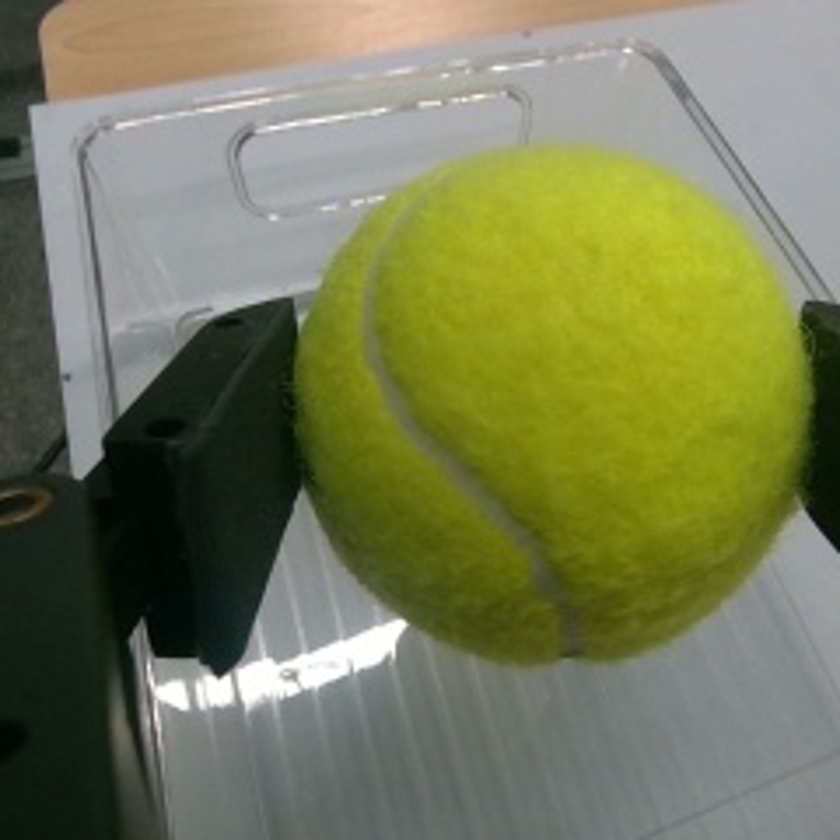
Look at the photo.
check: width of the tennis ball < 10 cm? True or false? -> True
